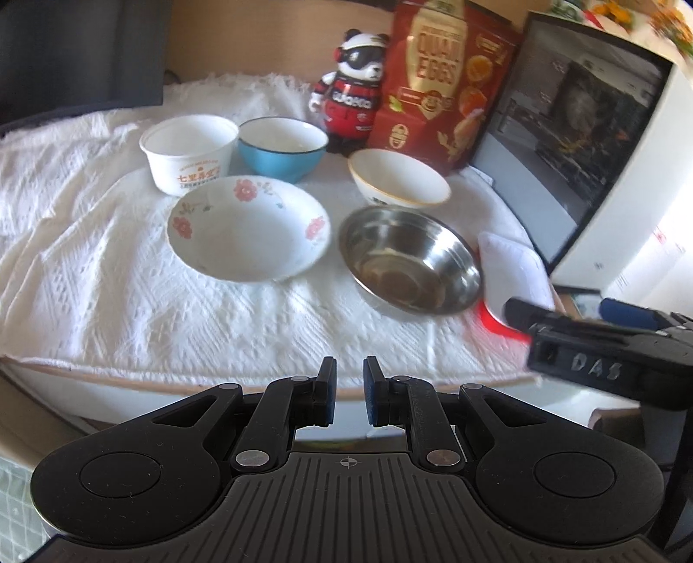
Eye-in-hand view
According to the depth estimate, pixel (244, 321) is 30.3 cm from the camera.
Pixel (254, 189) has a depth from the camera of 40.2 cm.
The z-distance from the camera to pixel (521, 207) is 50.5 cm.
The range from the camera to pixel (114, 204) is 34.1 cm.
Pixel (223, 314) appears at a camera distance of 30.2 cm.
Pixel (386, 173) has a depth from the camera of 48.6 cm.
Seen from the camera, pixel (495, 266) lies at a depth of 43.6 cm.
